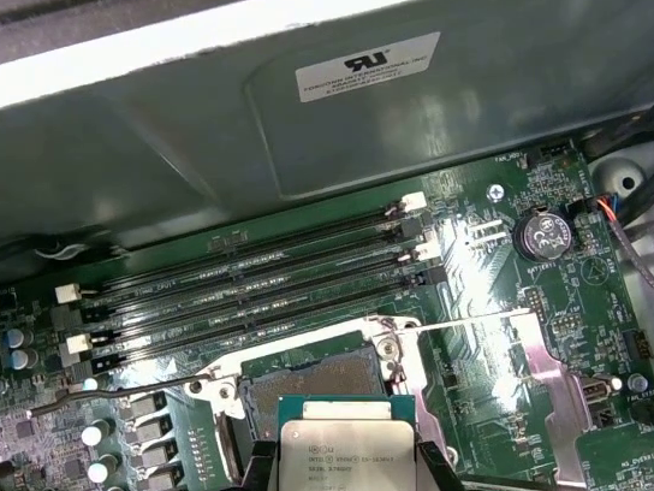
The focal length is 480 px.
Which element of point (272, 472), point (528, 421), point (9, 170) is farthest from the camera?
point (528, 421)

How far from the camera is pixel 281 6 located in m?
0.06

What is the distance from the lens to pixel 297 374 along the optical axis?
0.20 metres

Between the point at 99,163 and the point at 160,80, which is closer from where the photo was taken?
the point at 160,80

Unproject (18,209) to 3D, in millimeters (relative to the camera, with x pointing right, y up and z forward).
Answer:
(-87, 10, 132)

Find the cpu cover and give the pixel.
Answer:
[536,368]

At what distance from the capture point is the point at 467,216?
21.0 cm

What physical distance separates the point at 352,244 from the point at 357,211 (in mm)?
15

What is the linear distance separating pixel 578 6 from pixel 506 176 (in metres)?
0.12

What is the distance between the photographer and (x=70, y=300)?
18.1cm

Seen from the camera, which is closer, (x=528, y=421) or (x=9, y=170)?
(x=9, y=170)

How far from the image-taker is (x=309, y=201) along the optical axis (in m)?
0.21

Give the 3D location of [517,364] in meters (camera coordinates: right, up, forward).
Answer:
(0.081, -0.051, 0.202)

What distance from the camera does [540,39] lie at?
0.368 feet

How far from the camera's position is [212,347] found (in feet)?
0.65

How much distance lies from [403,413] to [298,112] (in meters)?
0.10

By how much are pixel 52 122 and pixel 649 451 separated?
24.5 centimetres

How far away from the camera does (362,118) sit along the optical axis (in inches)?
5.19
